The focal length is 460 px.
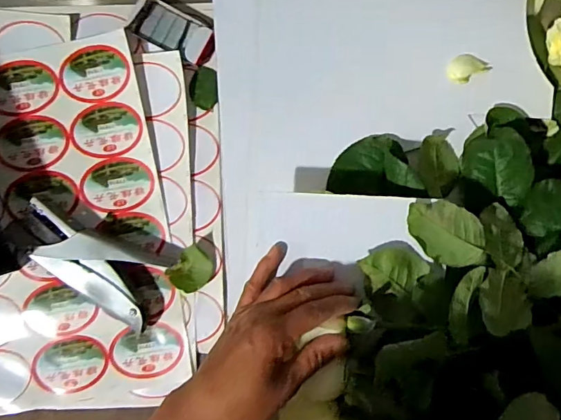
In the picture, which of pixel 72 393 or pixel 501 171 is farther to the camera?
pixel 72 393

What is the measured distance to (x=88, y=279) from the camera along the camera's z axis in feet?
1.41

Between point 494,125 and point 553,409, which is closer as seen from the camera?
point 553,409

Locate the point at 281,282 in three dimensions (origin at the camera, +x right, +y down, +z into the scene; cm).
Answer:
(0.1, 5.7, 36.2)

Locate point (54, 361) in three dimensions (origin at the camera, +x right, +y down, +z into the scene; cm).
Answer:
(-21.5, 14.4, 45.5)

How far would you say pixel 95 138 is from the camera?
0.44m

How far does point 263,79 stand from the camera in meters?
0.42

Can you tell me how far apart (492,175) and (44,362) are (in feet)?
1.49

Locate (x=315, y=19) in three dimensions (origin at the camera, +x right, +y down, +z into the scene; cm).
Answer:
(3.4, -18.1, 42.2)

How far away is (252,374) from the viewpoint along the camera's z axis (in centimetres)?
31.7

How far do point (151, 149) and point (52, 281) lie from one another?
0.15m

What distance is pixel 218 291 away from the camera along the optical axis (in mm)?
448

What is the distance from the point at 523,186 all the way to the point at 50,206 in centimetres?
42.6

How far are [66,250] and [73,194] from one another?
55 millimetres

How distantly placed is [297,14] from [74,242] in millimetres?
295

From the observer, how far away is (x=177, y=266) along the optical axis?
1.462ft

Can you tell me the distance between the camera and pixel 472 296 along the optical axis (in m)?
0.34

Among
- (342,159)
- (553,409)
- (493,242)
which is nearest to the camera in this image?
(553,409)

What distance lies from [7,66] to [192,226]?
0.757ft

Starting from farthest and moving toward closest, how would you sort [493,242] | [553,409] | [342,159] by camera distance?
[342,159]
[493,242]
[553,409]

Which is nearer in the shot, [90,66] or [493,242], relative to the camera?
[493,242]

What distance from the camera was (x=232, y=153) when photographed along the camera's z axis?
16.90 inches

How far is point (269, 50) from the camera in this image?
0.42 m
